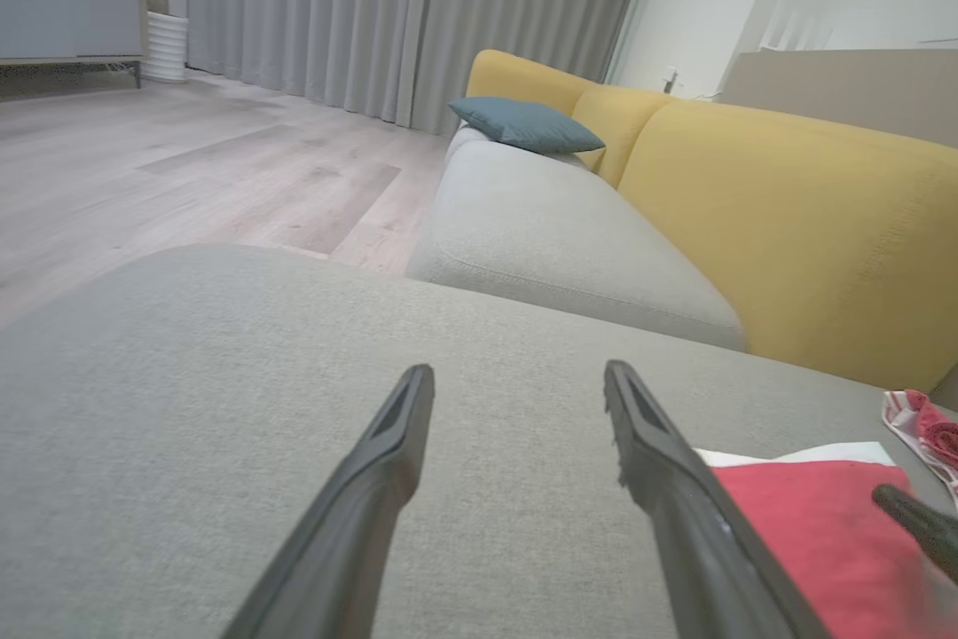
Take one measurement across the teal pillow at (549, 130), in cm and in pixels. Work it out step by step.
Real size ≈ 65.2 cm
Edges: (449, 104), (604, 145)
Apparent size = √((604 - 449)² + (145 - 104)²) = 160 px
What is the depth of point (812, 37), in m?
1.519
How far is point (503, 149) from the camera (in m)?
1.352
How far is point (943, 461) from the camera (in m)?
0.365
